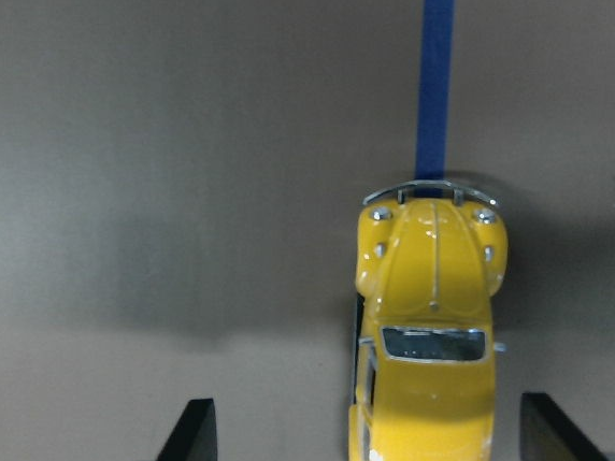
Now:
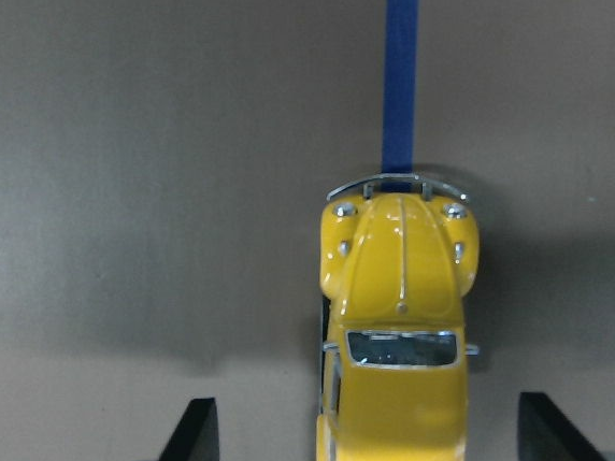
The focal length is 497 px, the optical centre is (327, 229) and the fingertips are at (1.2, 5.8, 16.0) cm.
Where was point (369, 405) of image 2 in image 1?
[403, 394]
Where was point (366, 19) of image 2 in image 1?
[402, 35]
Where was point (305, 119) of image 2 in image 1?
[343, 128]
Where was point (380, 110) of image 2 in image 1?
[414, 120]
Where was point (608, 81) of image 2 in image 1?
out of view
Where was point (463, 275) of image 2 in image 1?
[492, 276]
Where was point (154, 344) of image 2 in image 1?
[194, 327]
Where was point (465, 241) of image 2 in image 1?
[494, 244]
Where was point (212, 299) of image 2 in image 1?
[251, 291]
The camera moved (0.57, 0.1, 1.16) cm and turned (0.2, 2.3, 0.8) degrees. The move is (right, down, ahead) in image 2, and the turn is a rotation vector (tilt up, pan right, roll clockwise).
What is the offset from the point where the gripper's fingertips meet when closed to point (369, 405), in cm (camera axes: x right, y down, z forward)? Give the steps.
Same point in image 1: (403, 394)
Lens distortion: small
With the camera's turn undone = (403, 394) rotated by (-0.2, -2.3, -0.8) degrees = (385, 394)
Parallax in x = 385 - 369 = 16 px
Pixels from centre = 385 - 327 = 58 px
Depth = (focal length * move right - pixels from centre * move ahead) / parallax = (497 * 0.57 - 58 * 1.16) / 16 = (283.29 - 67.28) / 16 = 216.01 / 16 = 13.5 cm
Right of the camera = (x - centre x) * depth / focal length = (369 - 327) * 13.5 / 497 = 1.1 cm
Down from the camera = (y - centre y) * depth / focal length = (405 - 229) * 13.5 / 497 = 4.8 cm
From the fingertips = (right, down, depth) - fingertips = (1.1, 4.8, 13.5) - (1.2, 5.8, 16.0) = (-0.1, -1.0, -2.5) cm
Would closing now pinch that exact spot? maybe
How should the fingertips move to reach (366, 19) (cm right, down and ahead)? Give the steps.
Same point in image 1: (402, 35)
Lens distortion: small
With the camera's turn undone = (402, 35) rotated by (-0.2, -2.3, -0.8) degrees = (379, 37)
Parallax in y = 37 - 19 = 18 px
Pixels from centre = 37 - 229 = -192 px
Depth = (focal length * move down - pixels from centre * move ahead) / parallax = (497 * 0.1 - (-192) * 1.16) / 18 = (49.7 - (-222.72)) / 18 = 272.42 / 18 = 15.1 cm
Right of the camera = (x - centre x) * depth / focal length = (366 - 327) * 15.1 / 497 = 1.2 cm
Down from the camera = (y - centre y) * depth / focal length = (19 - 229) * 15.1 / 497 = -6.4 cm
From the fingertips = (right, down, depth) - fingertips = (1.2, -6.4, 15.1) - (1.2, 5.8, 16.0) = (0.0, -12.2, -0.9) cm
Would closing now pinch that exact spot? no
